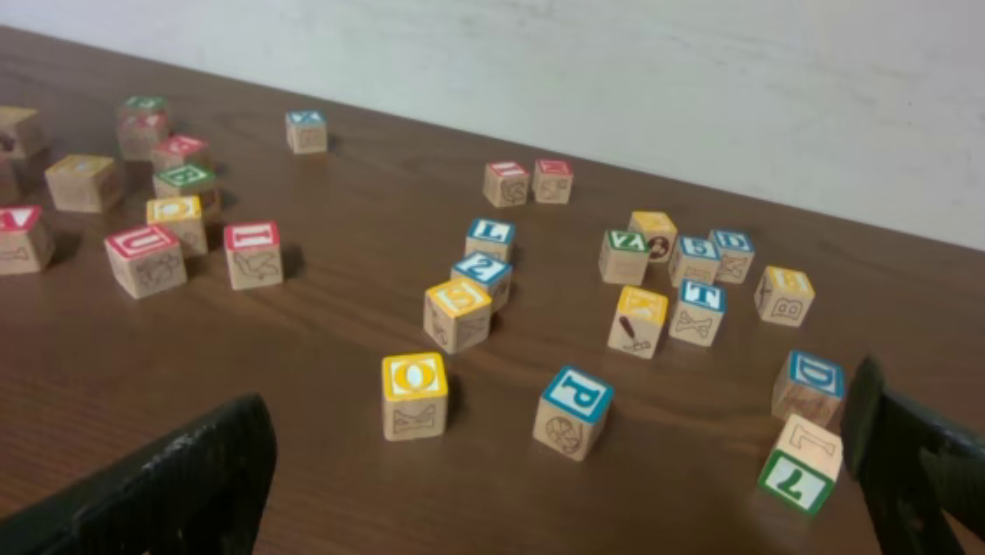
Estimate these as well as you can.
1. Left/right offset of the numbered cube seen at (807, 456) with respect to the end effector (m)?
0.124 right
